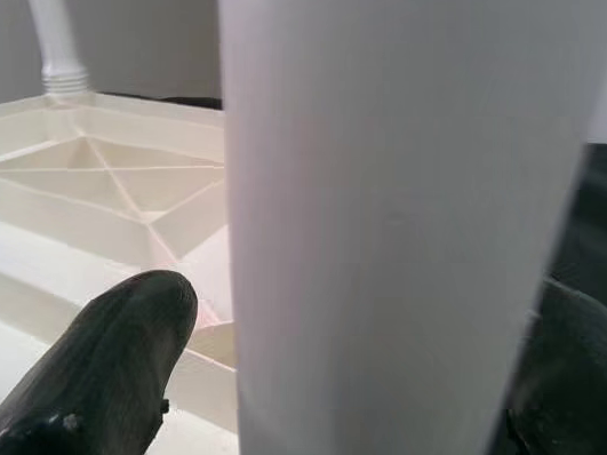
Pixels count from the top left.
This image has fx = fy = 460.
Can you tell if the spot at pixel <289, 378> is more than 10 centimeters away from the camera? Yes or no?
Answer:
no
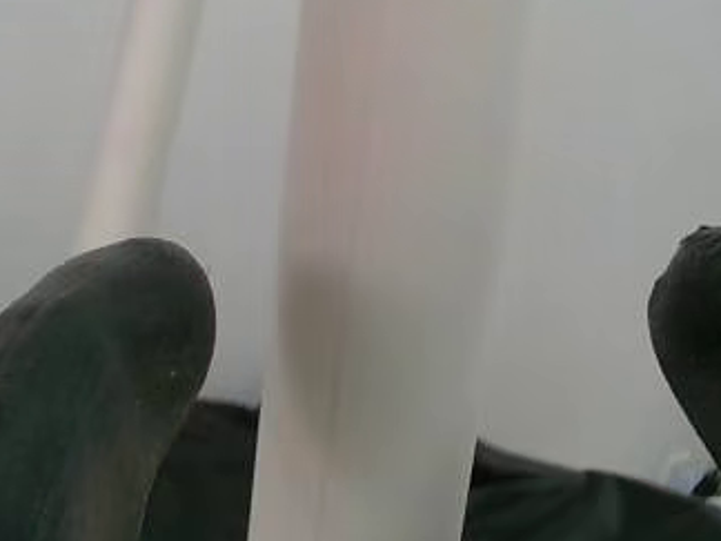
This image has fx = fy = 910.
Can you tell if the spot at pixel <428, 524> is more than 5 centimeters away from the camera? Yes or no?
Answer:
yes
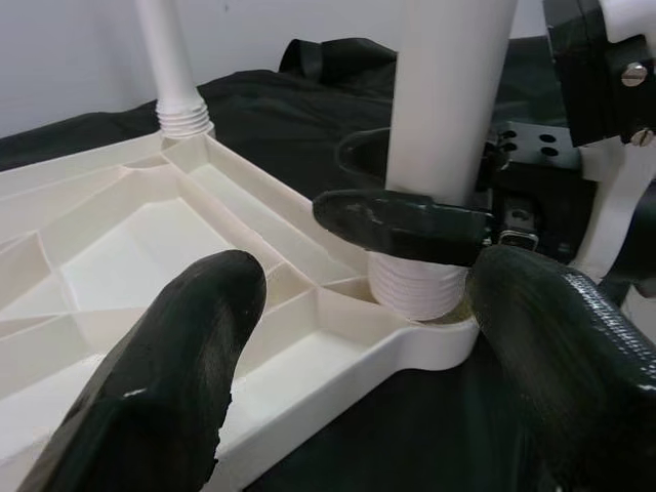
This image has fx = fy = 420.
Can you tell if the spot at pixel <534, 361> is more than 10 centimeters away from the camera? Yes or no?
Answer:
no
